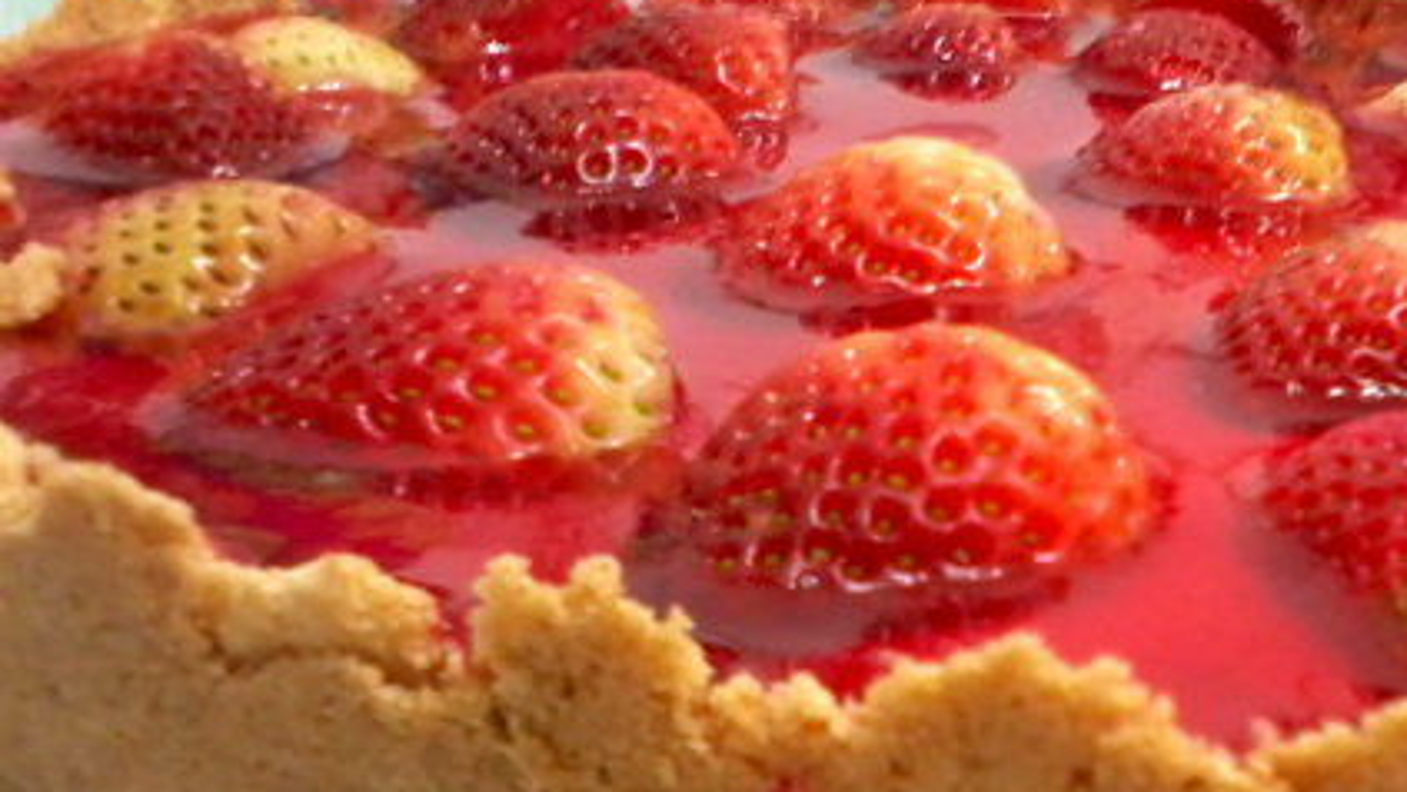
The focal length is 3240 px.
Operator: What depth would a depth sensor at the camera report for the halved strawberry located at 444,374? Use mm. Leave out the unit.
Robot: 246
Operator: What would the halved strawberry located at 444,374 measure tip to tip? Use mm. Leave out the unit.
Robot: 38
